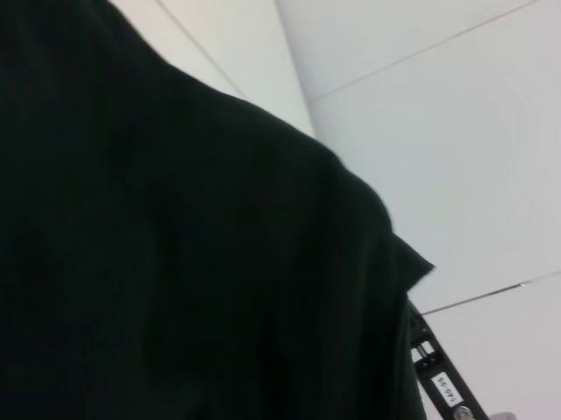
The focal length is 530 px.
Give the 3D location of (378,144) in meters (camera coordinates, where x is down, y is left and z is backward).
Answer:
(-0.096, -0.146, -0.749)

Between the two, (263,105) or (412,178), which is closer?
(263,105)

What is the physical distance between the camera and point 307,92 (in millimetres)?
809

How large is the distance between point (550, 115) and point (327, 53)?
1.054 ft

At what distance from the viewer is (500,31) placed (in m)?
0.726

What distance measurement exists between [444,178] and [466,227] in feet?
0.238

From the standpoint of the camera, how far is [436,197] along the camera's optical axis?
70.5 cm

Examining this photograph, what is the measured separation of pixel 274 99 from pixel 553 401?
1.526 ft

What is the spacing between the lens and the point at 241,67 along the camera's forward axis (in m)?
0.518

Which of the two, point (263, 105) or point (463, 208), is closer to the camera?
point (263, 105)

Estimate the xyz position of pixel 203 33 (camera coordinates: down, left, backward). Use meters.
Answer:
(-0.149, 0.058, -0.445)

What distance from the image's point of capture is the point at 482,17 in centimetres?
73.9

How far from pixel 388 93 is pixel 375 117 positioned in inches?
1.56

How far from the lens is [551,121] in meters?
0.678

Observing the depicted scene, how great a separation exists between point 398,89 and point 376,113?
1.75 inches

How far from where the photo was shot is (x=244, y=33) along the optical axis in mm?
586

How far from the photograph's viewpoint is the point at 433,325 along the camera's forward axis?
0.668 m

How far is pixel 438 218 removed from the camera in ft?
2.289

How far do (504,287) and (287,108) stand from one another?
1.125 feet

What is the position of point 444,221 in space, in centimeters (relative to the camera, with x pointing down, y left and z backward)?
(1.1, -22.1, -69.4)
